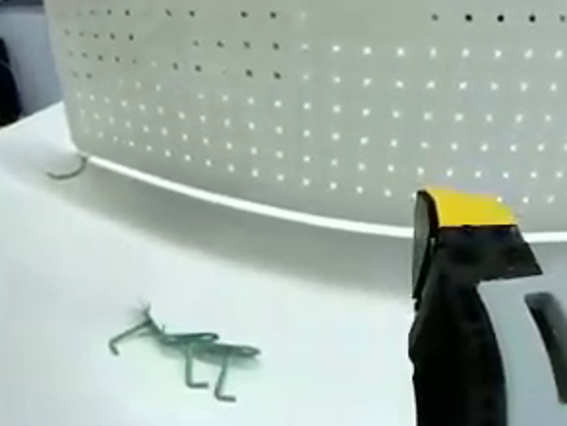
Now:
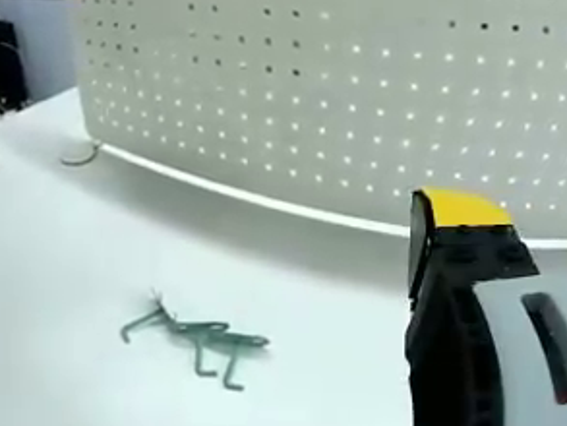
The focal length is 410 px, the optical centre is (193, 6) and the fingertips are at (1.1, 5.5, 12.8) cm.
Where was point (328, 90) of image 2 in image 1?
[310, 91]
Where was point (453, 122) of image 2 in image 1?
[442, 118]
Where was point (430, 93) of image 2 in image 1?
[416, 90]
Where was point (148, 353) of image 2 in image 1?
[137, 365]
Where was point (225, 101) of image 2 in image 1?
[208, 108]
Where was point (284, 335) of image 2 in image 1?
[275, 344]
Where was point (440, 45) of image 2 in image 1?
[424, 39]
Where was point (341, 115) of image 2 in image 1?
[325, 116]
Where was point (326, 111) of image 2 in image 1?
[309, 113]
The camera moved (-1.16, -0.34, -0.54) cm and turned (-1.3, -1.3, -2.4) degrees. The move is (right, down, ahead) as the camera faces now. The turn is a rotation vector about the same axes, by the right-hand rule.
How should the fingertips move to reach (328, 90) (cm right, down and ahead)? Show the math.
Match in image 1: (310, 91)
Lens distortion: too large to triangulate
Depth by eye ≈ 32.3 cm
Right of the camera ≈ 11.2 cm
Down from the camera ≈ 6.9 cm
Offset = (right, down, depth) − fingertips = (11.2, 6.9, 32.3) − (1.1, 5.5, 12.8) = (10.1, 1.4, 19.5) cm
Between the fingers? no
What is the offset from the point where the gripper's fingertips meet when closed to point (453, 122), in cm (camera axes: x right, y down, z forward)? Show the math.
Match in image 1: (442, 118)
Lens distortion: too large to triangulate
Depth by eye ≈ 26.4 cm
Right of the camera ≈ 20.4 cm
Down from the camera ≈ 9.1 cm
Offset = (right, down, depth) − fingertips = (20.4, 9.1, 26.4) − (1.1, 5.5, 12.8) = (19.3, 3.6, 13.6) cm
Between the fingers? no
